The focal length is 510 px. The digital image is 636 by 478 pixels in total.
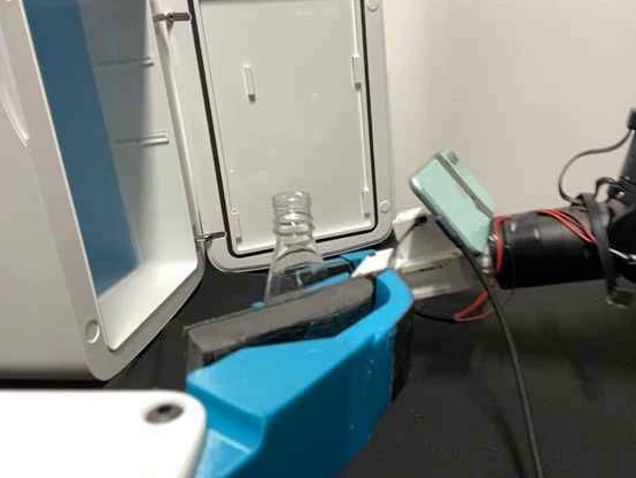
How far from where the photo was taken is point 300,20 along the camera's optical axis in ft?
2.07

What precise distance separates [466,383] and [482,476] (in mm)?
96

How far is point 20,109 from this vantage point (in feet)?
1.20

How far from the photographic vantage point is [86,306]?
1.386ft

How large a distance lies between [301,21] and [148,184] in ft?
0.90

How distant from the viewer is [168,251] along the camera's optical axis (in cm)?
65.3

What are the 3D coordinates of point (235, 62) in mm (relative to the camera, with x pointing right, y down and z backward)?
(-99, -214, -622)

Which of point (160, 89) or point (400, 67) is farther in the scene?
point (400, 67)

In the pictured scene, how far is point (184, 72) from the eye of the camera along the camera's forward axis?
0.61 metres

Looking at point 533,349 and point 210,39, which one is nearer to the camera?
point 533,349

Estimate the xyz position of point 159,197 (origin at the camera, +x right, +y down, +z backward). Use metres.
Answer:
(-0.195, -0.052, -0.632)

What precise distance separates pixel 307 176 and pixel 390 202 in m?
0.13

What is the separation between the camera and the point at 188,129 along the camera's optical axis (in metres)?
0.62

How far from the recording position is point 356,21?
649 millimetres

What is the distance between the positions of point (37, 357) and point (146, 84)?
323 millimetres

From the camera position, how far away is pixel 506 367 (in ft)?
1.41

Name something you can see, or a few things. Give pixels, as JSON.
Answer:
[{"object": "flask", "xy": [295, 247]}]

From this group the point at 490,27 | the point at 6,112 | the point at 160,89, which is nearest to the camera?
the point at 6,112
